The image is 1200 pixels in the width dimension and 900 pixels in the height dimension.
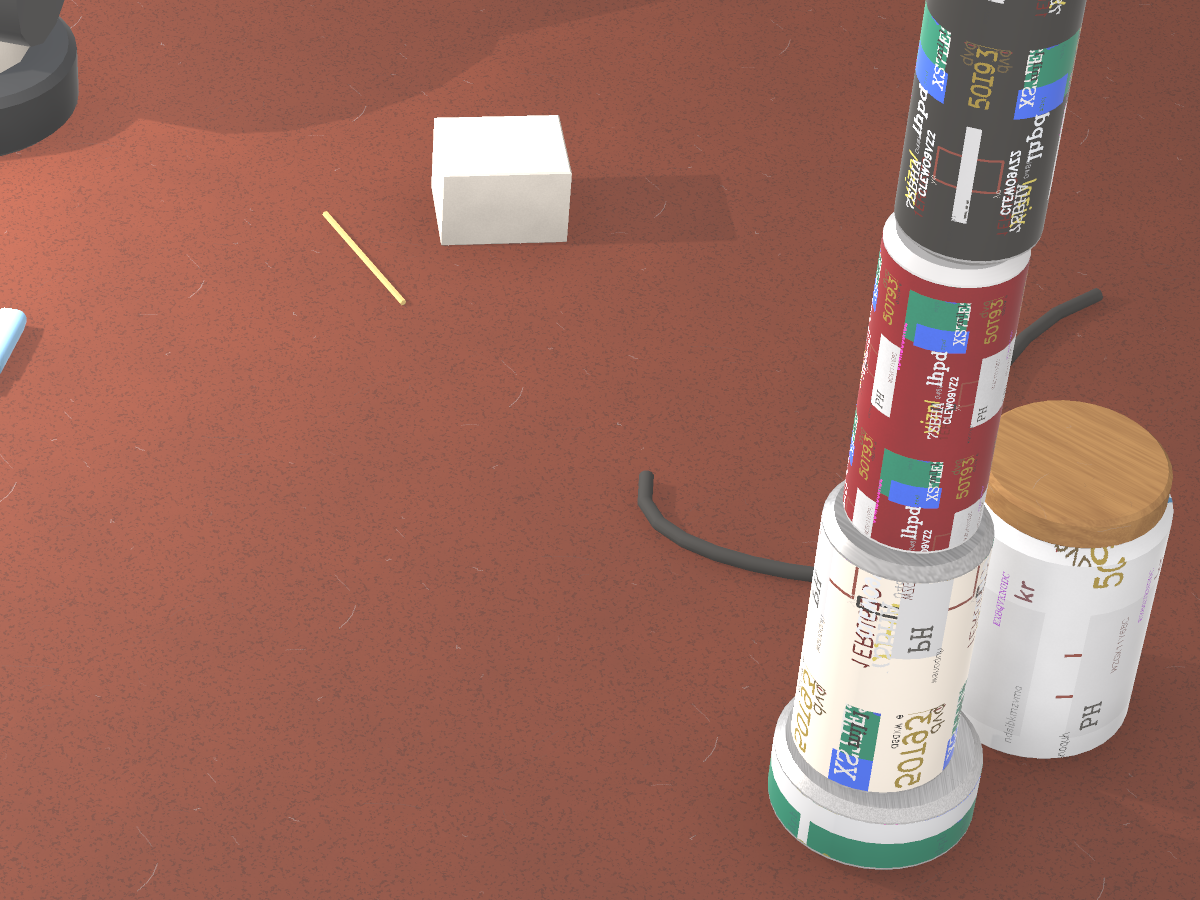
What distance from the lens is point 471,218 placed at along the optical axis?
163.5cm

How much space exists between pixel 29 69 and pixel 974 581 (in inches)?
25.21

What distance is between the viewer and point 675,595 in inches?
57.51

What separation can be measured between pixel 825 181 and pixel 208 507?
0.400 metres

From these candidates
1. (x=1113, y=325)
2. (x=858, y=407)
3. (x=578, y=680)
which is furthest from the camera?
(x=1113, y=325)

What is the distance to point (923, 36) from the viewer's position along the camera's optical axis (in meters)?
1.131

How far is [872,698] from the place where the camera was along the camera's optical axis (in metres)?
1.289

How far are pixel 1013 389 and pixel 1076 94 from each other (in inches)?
10.28

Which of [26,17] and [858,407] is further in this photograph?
[26,17]

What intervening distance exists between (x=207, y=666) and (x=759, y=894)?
257mm

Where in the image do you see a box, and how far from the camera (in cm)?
(500,180), 162.2 cm

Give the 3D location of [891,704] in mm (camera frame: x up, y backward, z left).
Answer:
(-98, -1290, -113)

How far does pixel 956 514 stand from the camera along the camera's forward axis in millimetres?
1240

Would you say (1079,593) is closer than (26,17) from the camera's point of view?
Yes

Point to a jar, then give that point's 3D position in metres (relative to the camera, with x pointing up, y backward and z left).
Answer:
(1066, 577), at (-0.051, -1.325, -0.185)

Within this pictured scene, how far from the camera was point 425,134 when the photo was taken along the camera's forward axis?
1715 millimetres

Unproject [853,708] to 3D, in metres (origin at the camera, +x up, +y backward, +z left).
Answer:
(-0.100, -1.296, -0.098)

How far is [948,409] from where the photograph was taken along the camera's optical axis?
120.4 cm

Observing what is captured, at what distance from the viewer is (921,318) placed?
1.181 meters
